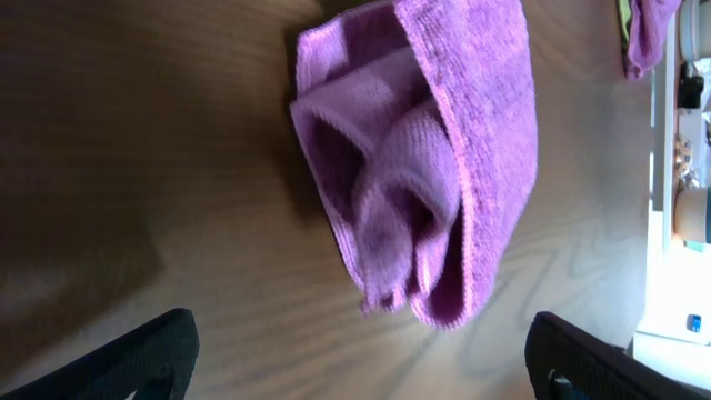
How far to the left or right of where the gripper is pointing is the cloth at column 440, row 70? Right 2.6 centimeters
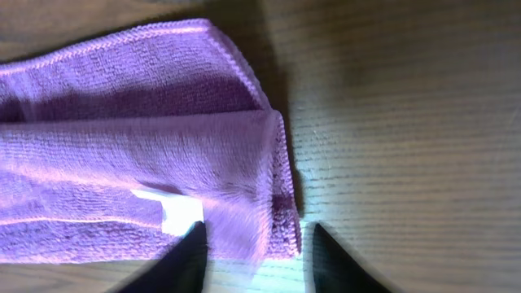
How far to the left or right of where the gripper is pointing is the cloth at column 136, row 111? Left 5.9 centimeters
